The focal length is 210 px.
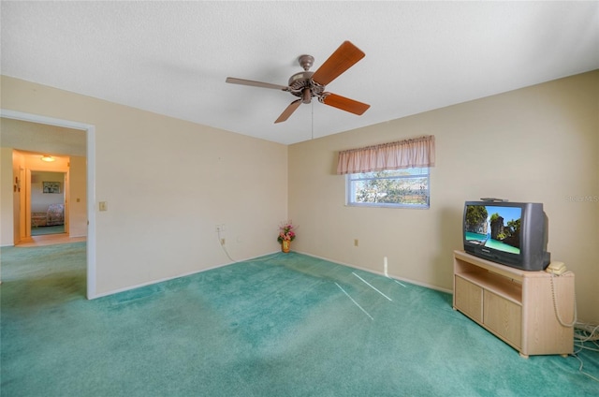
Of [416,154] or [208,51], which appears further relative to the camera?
[416,154]

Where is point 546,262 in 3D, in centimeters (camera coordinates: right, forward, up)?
(207, 177, -54)

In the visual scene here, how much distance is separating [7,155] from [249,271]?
6.65 m

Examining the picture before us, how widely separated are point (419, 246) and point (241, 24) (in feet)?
10.5

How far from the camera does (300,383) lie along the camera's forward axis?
142 centimetres

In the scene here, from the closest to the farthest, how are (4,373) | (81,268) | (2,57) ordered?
(4,373)
(2,57)
(81,268)

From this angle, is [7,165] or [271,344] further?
[7,165]

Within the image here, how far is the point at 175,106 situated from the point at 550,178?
14.3ft

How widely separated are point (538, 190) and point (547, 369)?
1620 millimetres

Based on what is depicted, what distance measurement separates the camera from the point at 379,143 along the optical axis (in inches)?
134

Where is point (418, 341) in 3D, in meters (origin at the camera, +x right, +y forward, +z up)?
(1.03, 1.81, -1.23)

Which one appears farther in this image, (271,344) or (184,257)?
(184,257)

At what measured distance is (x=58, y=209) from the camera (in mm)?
8227

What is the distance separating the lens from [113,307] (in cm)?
235

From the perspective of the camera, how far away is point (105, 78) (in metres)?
2.15

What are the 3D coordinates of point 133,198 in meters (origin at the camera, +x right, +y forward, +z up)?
(-2.27, 2.88, -0.01)

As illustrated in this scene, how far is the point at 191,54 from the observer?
1.78 m

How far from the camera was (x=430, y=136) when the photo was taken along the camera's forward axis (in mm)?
2865

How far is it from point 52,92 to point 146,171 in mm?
1175

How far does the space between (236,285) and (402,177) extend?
2.92m

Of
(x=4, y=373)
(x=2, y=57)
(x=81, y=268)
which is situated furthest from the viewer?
(x=81, y=268)

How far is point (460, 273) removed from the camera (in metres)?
2.30

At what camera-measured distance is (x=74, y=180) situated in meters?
6.36
